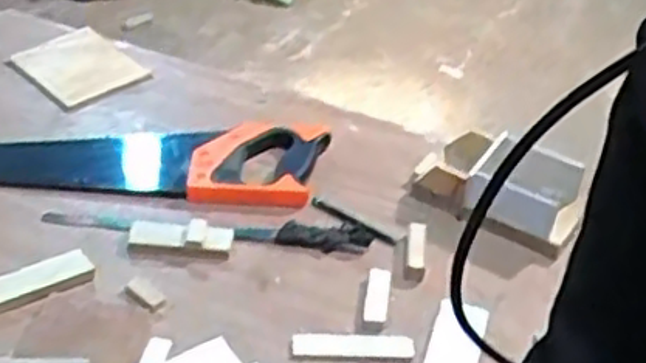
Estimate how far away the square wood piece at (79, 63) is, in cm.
105.2
